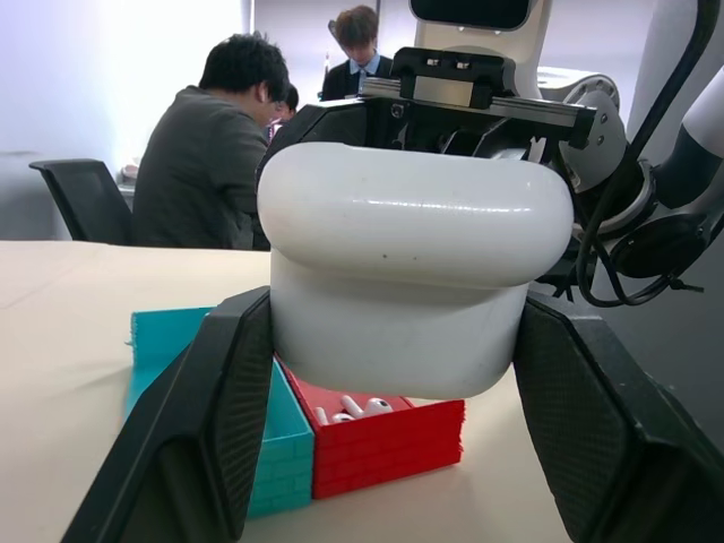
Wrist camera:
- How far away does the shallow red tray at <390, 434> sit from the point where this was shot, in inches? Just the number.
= 8.4
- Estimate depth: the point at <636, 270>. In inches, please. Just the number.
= 12.3
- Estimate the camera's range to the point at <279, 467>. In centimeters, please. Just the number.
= 19.2
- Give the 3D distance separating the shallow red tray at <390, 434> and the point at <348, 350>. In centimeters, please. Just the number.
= 14.3
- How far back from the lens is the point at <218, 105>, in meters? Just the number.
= 0.917
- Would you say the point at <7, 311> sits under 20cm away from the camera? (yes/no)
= no
